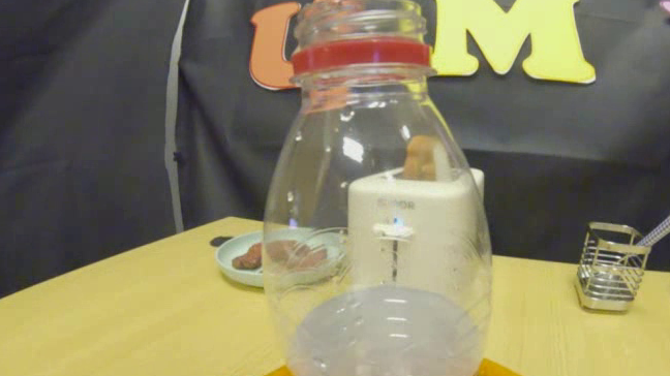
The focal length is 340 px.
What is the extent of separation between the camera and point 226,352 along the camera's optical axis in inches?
11.17

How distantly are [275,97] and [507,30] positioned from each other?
1.774 ft

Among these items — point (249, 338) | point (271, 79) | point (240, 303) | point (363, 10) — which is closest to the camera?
point (363, 10)

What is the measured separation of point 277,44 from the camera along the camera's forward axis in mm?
799

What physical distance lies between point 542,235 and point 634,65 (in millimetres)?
423

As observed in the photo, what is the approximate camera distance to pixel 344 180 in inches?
3.12

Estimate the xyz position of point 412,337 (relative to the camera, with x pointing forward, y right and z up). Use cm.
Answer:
(7.8, 1.9, -4.4)

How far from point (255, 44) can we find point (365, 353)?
36.94 inches

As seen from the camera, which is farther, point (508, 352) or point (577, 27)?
point (577, 27)

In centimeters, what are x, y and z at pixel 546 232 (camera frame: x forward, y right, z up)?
(50.0, 36.3, -8.1)

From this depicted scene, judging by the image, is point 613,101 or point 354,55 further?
point 613,101

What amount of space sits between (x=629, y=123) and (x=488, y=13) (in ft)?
1.177

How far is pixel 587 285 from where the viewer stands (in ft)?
0.935

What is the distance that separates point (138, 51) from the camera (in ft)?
2.841

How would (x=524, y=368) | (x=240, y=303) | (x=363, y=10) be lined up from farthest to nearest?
(x=240, y=303) > (x=524, y=368) > (x=363, y=10)

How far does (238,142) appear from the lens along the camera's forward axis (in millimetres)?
861

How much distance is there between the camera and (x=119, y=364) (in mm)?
254

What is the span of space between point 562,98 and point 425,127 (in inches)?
22.20

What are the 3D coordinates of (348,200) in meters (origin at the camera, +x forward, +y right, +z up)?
(0.078, 0.003, -0.003)

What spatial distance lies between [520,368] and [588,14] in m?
0.701

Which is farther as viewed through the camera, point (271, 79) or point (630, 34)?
point (271, 79)

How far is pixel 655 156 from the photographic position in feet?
1.274

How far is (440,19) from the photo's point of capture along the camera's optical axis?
0.591 metres
